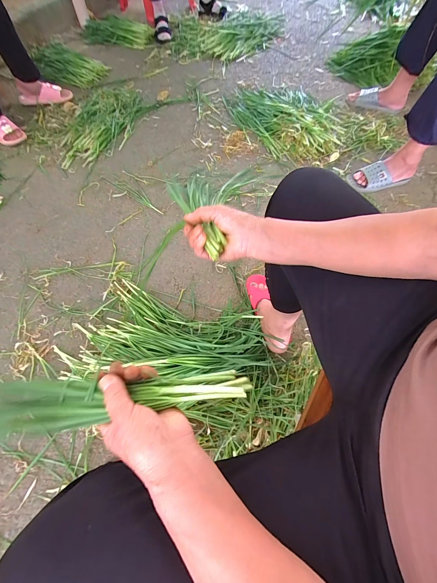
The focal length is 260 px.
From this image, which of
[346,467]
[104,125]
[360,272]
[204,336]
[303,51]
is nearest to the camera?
[346,467]

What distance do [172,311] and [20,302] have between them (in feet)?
1.52

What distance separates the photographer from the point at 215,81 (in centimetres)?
120.8

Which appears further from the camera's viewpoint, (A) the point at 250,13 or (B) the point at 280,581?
(A) the point at 250,13

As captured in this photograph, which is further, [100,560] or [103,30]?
[103,30]

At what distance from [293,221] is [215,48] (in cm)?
135.2

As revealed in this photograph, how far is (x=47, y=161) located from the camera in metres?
1.03

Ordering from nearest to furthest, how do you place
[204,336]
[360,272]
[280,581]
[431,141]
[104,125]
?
[280,581], [360,272], [204,336], [431,141], [104,125]

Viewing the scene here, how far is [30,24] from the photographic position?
1.22 meters

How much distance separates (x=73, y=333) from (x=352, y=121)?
1321 mm

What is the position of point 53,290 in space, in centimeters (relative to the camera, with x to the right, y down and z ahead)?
(-51.3, -0.3, 81.2)

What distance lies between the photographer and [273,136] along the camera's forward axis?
107.3 cm

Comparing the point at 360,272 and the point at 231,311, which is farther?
the point at 231,311

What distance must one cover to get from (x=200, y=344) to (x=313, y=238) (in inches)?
16.37

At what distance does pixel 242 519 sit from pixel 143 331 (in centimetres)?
58.1

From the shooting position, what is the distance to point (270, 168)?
1053mm

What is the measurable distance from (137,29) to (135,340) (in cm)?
149.1

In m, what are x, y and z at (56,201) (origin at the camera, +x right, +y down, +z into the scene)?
(-0.598, -0.331, 0.962)

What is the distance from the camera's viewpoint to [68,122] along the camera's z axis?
1.10m

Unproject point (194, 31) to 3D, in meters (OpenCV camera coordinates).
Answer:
(-0.117, -1.266, 1.268)

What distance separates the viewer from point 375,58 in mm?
1081

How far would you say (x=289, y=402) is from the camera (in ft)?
2.12

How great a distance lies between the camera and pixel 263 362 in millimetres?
686
